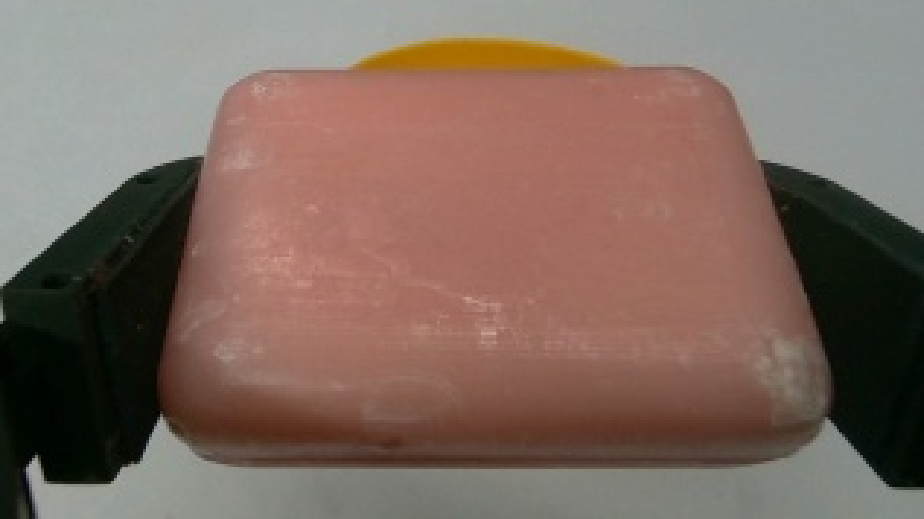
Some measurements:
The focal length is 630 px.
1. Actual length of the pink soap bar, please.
7 centimetres.
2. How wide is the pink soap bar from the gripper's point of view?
5 centimetres.
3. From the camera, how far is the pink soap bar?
7 centimetres.
